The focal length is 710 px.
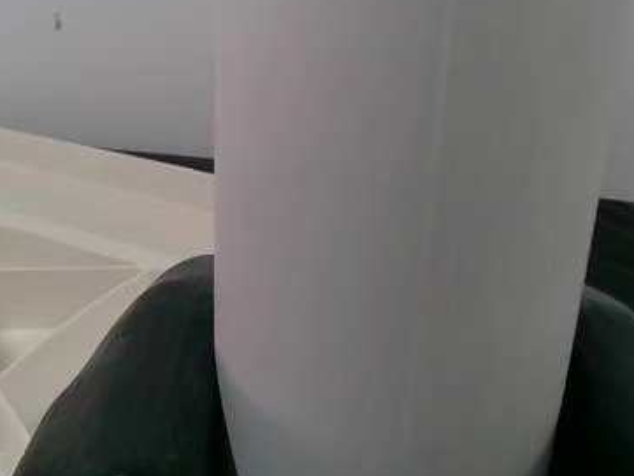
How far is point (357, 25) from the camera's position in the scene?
5.3 cm

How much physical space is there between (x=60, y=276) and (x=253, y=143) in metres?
0.329

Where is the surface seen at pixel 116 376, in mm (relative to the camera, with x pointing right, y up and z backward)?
(-18, -12, -62)

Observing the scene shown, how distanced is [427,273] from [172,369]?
0.024m

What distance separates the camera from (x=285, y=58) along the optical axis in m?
0.055

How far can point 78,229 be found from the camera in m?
0.458

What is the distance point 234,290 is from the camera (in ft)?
0.202

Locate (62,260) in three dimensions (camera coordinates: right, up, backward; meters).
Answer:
(-0.142, -0.012, -0.390)

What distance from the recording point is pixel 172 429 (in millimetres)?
57

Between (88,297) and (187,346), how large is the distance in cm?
31.5

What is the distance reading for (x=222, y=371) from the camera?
65 mm

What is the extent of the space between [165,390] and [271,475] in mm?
12

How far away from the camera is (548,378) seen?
0.062 meters

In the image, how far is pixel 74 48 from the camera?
0.585 metres

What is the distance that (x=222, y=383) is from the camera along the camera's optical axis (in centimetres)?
6.5

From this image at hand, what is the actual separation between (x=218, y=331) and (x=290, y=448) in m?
0.013

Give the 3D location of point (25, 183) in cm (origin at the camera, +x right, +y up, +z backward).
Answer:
(-20.8, 3.9, -49.7)
